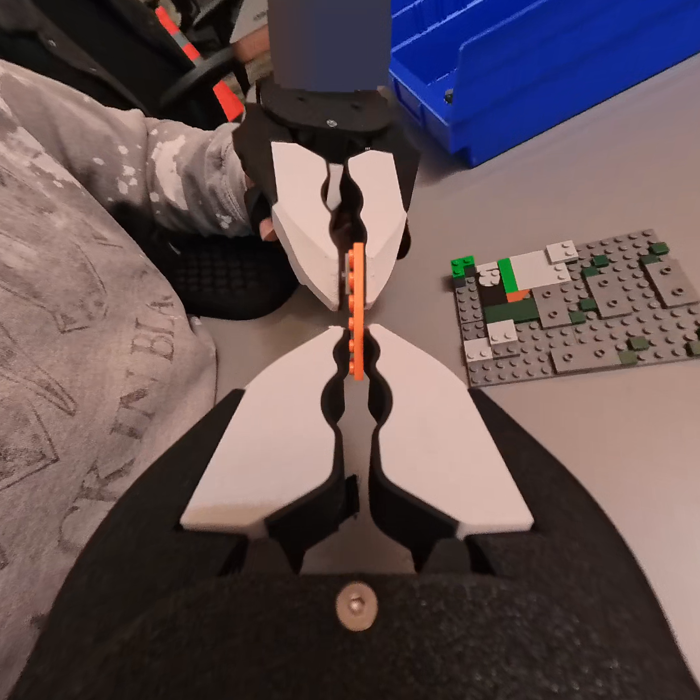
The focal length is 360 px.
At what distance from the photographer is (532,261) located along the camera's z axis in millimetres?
249

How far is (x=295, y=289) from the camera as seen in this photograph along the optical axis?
338 millimetres

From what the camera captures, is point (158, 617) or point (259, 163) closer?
point (158, 617)

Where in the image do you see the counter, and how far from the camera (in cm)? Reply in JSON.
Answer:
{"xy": [624, 505], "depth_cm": 16.7}

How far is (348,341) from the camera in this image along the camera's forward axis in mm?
135

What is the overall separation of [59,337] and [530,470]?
26.4 cm

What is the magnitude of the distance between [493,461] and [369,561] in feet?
0.507

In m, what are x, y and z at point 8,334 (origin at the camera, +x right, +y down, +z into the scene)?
(-0.185, -0.008, 0.200)

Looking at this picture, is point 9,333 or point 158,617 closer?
point 158,617

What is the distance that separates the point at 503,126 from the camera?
30.6 cm

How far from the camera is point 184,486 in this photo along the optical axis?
2.78 inches

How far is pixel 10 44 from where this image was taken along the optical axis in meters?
0.701

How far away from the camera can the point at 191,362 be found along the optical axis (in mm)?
292

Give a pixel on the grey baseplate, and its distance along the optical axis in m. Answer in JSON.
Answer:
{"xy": [592, 310], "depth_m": 0.218}

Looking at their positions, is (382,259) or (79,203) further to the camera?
(79,203)

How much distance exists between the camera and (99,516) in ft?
0.705

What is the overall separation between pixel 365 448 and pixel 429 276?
5.66 inches

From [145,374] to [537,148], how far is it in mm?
371

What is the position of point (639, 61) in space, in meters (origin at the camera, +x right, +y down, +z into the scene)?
(0.238, -0.237, 0.292)
